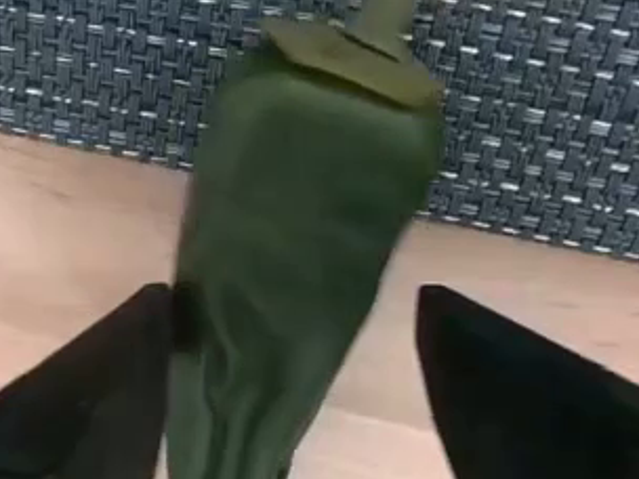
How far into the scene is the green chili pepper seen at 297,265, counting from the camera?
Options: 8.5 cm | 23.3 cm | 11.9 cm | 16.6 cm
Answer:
11.9 cm
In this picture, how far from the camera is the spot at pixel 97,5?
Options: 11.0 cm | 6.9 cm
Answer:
11.0 cm
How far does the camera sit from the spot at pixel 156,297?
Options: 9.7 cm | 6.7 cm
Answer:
9.7 cm
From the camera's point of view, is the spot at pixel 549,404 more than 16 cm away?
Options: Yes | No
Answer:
No
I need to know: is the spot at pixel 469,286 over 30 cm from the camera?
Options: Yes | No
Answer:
No
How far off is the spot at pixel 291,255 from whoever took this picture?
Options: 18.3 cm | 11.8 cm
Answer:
11.8 cm
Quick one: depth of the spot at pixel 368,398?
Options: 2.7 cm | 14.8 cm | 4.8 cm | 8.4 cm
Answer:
14.8 cm
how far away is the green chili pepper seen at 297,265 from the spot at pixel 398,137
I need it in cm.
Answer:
2.8 cm
